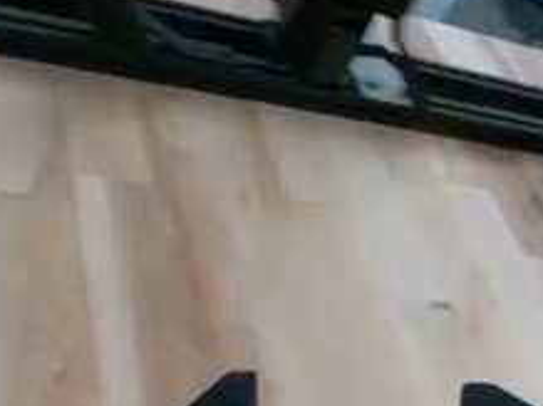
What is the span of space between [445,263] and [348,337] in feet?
0.368

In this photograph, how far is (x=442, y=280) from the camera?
1.614 feet

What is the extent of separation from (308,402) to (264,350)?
0.034 metres

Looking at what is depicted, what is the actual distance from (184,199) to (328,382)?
0.133 m

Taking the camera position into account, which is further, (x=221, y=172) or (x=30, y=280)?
(x=221, y=172)

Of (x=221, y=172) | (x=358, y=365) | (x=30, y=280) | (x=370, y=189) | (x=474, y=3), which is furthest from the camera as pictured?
(x=474, y=3)

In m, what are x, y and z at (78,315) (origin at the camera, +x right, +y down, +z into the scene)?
(-0.089, 0.052, 0.368)

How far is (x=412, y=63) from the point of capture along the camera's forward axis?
64.5 centimetres

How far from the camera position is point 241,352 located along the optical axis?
389mm

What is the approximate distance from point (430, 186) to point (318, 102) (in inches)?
3.85

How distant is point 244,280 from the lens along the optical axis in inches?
16.76

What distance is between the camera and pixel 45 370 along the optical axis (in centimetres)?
34.1

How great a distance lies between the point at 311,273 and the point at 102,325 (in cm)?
13.0

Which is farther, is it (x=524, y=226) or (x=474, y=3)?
(x=474, y=3)

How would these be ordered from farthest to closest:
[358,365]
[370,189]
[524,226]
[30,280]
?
[524,226], [370,189], [358,365], [30,280]

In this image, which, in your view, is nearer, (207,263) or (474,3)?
(207,263)

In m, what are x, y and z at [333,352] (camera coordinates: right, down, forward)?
(0.033, 0.078, 0.412)

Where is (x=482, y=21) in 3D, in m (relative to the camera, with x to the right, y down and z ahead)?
(0.566, -0.484, 2.185)

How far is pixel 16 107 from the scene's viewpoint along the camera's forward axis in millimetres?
456

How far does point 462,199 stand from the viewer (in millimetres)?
569

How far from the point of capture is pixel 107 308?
378 millimetres

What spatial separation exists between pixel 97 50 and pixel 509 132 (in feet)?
1.089

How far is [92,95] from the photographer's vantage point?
1.610ft
